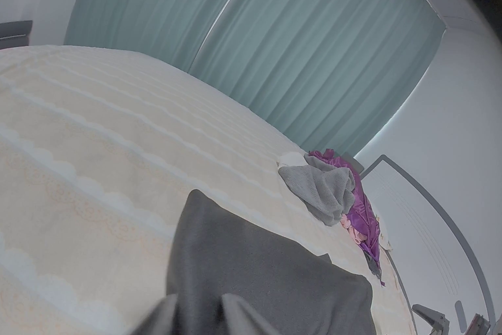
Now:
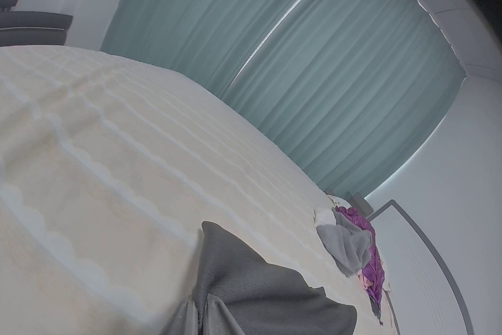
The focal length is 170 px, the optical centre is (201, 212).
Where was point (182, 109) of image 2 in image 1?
[112, 71]
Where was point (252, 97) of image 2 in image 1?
[219, 66]
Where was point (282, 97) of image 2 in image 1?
[250, 61]
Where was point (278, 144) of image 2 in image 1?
[253, 110]
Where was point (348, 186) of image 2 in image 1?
[334, 147]
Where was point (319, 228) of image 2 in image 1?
[281, 170]
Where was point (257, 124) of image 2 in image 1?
[228, 93]
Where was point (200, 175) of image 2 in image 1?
[88, 109]
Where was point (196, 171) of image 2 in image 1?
[86, 107]
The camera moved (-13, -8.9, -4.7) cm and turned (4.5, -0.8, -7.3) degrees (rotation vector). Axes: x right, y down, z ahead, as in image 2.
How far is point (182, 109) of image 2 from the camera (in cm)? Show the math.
Match in image 1: (112, 71)
Lens distortion: too large to triangulate
Depth by eye ~ 40.6 cm
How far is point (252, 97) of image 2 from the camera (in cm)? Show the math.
Match in image 1: (219, 66)
Lens distortion: too large to triangulate
Depth by eye ~ 123.8 cm
